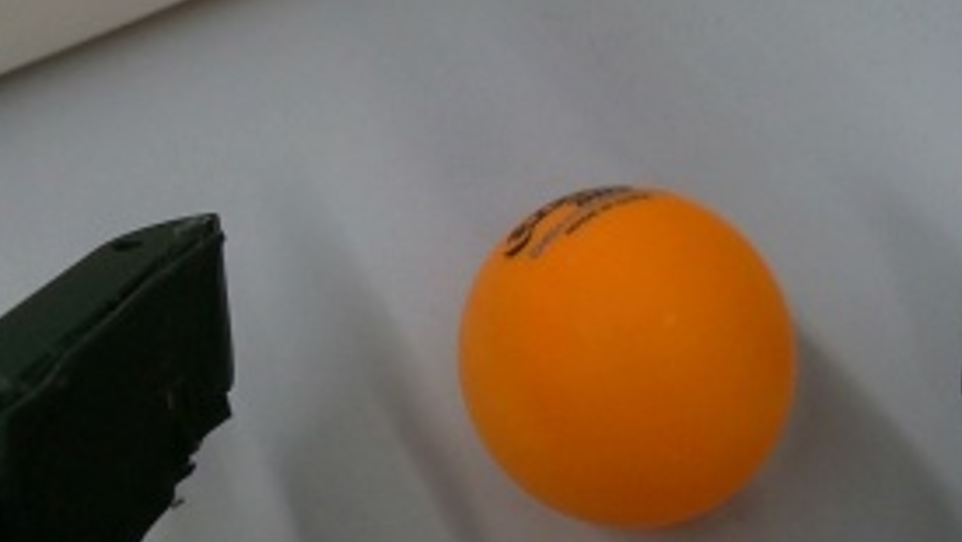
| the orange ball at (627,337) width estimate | 38mm |
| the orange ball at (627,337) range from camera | 78mm |
